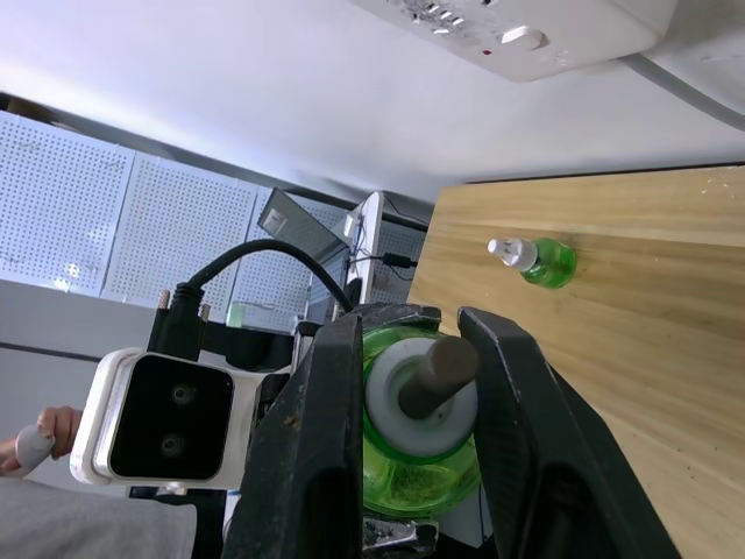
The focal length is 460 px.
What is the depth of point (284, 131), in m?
0.747
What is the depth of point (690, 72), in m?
0.245
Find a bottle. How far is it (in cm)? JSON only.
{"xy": [544, 261], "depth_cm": 40.4}
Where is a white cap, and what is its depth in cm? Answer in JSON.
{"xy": [518, 253], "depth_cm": 40.0}
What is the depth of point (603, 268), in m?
0.379
